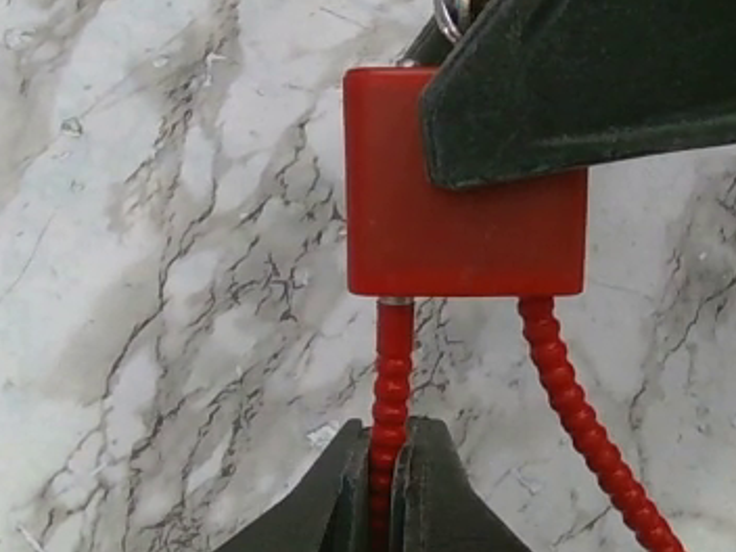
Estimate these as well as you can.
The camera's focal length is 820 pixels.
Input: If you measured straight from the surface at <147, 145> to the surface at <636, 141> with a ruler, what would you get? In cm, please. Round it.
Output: 23 centimetres
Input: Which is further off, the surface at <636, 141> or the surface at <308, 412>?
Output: the surface at <308, 412>
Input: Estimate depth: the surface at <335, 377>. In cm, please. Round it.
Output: 27 centimetres
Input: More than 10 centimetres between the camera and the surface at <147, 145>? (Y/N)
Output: Y
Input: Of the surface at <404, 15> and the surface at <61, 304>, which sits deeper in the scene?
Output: the surface at <404, 15>
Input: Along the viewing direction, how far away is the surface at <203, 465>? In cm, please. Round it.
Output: 25 centimetres
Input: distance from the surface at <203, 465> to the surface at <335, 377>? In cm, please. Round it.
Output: 5 centimetres
